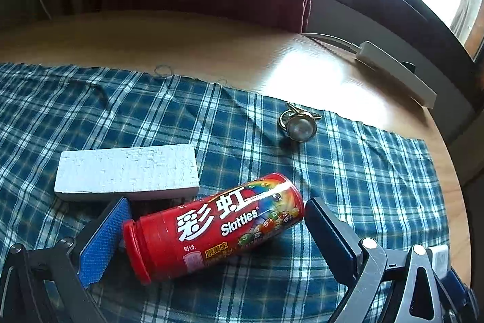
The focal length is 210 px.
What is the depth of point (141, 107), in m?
0.16
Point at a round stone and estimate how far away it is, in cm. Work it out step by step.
Location: (299, 128)
Edges: (291, 140), (303, 109)
Size in pixels = sqrt((303 - 291)^2 + (140 - 109)^2) = 33 px
Physical size: about 2.5 cm
Distance = focal length * physical size / size in pixels = 210 * 2.5 / 33 = 15.9 cm
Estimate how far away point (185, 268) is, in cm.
7.8
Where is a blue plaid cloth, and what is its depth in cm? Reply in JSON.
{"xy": [47, 117], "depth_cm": 13.9}
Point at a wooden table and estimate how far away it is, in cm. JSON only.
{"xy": [114, 39], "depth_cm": 22.4}
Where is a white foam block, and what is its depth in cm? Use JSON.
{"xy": [129, 171], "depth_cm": 11.0}
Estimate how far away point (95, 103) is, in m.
0.15
